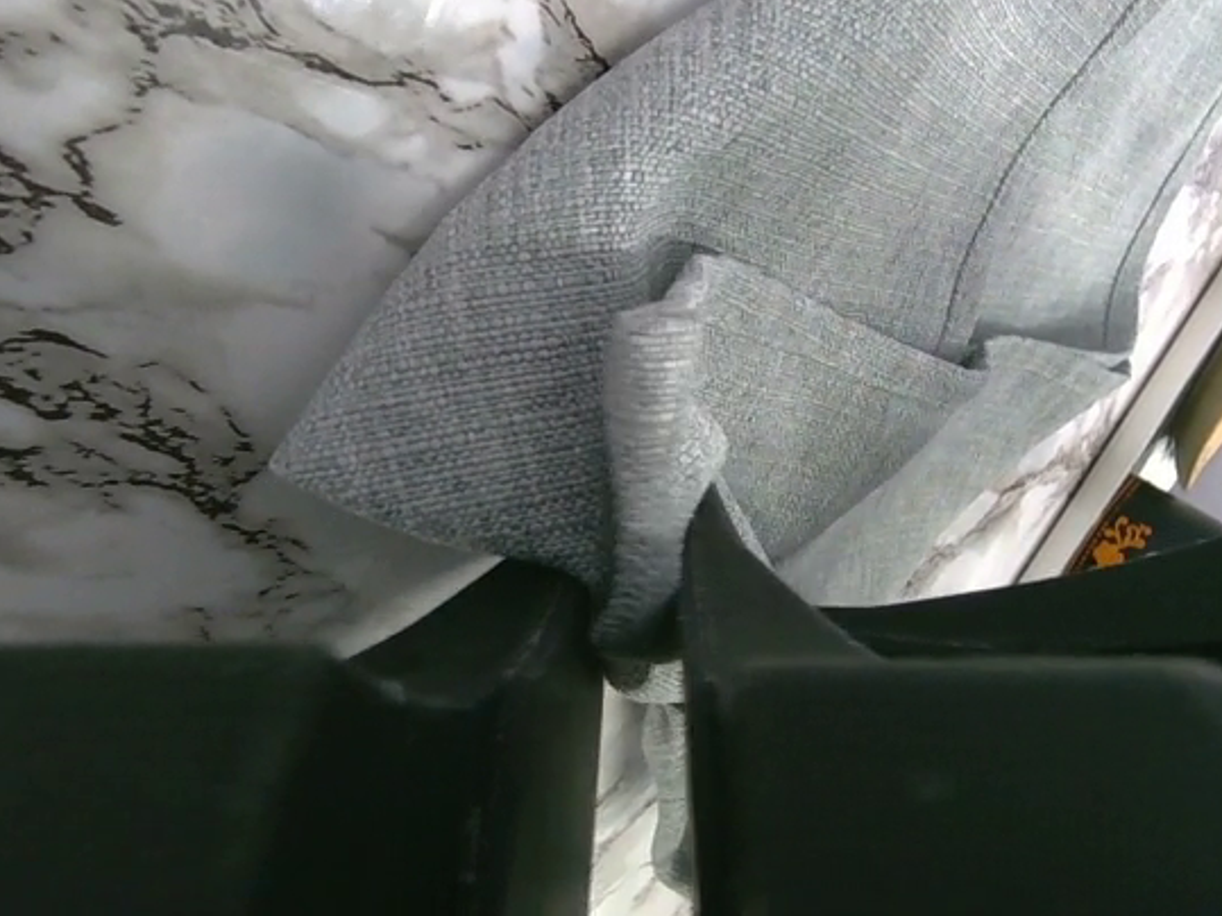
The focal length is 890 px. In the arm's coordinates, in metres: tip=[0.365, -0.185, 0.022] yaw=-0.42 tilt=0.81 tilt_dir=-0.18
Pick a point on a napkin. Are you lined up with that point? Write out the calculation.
Napkin: at (903, 125)
Spot straight below the gripper: (613, 471)
Gap right in the image ≈ 0.062 m
Gap up in the image ≈ 0.045 m
Image right, in the arm's axes = (cos(yaw), sin(yaw)) = (cos(-0.42), sin(-0.42)) = (0.913, -0.408)
Image up, in the arm's axes = (-sin(yaw), cos(yaw)) = (0.408, 0.913)
Move = gap right × image right + gap up × image up = 0.062 × (0.913, -0.408) + 0.045 × (0.408, 0.913) = (0.075, 0.016) m
Target = tip + move = (0.365, -0.185) + (0.075, 0.016) = (0.440, -0.169) m
Distance to move = √(0.075² + 0.016²) = 0.077 m
Lined up (within 0.02 m)? 0.077 ≥ 0.02, so no
